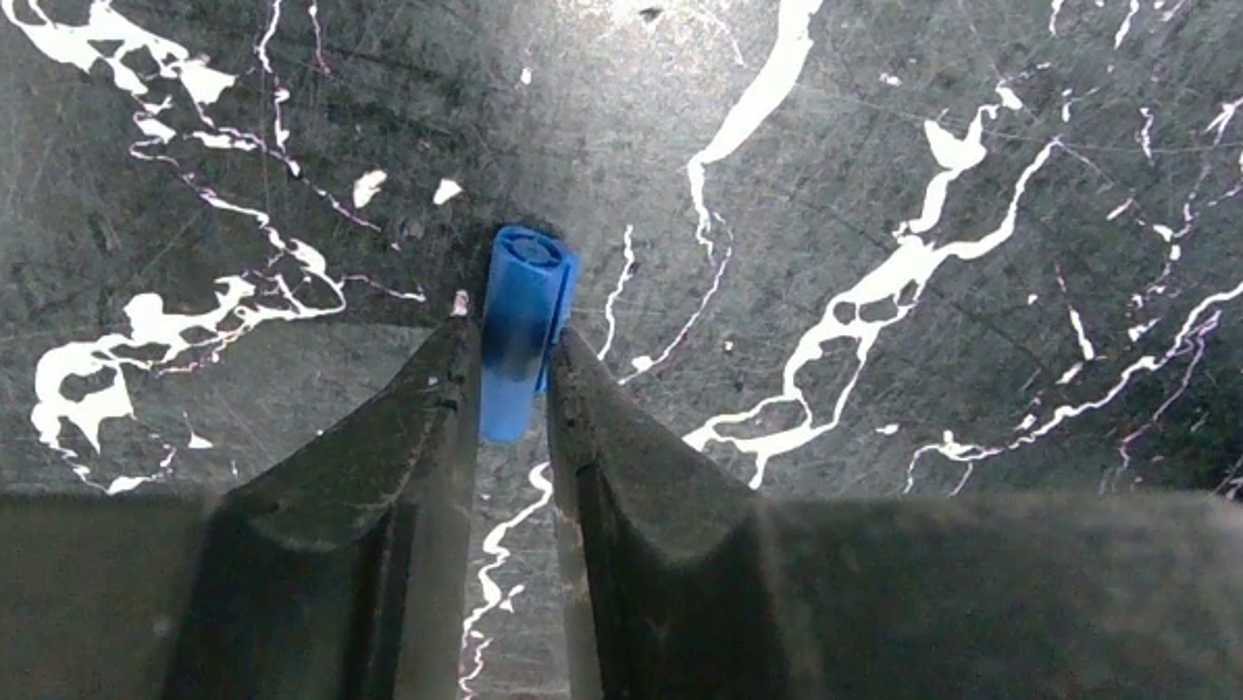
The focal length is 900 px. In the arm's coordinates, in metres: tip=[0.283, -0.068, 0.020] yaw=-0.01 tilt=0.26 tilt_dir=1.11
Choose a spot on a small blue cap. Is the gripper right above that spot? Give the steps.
Small blue cap: pixel (525, 273)
Where the gripper would land: (508, 342)
Error right in the image: about 0.003 m
Error up in the image: about 0.017 m
Image right, in the arm's axes = (cos(yaw), sin(yaw)) = (cos(-0.01), sin(-0.01)) = (1.000, -0.010)
Image up, in the arm's axes = (-sin(yaw), cos(yaw)) = (0.010, 1.000)
Move = error right * image right + error up * image up = 0.003 * (1.000, -0.010) + 0.017 * (0.010, 1.000) = (0.003, 0.017) m
New position = tip + move = (0.283, -0.068) + (0.003, 0.017) = (0.286, -0.051) m
Length of the move = sqrt(0.003^2 + 0.017^2) = 0.017 m
Lined up (within 0.02 m)? 0.017 < 0.02, so yes
